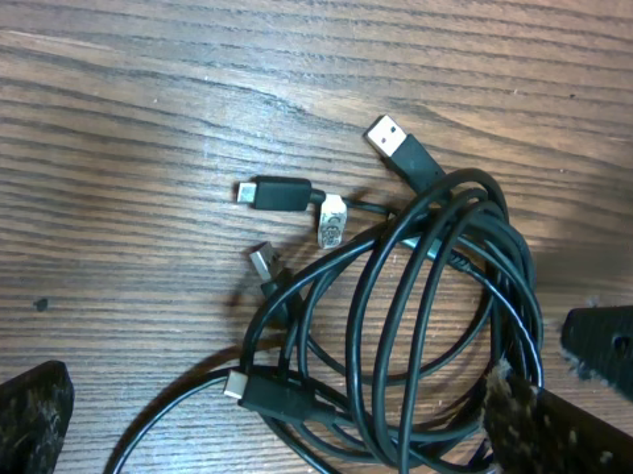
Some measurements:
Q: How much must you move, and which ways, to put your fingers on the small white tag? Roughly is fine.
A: 20 millimeters right, then 9 millimeters up, then 84 millimeters forward
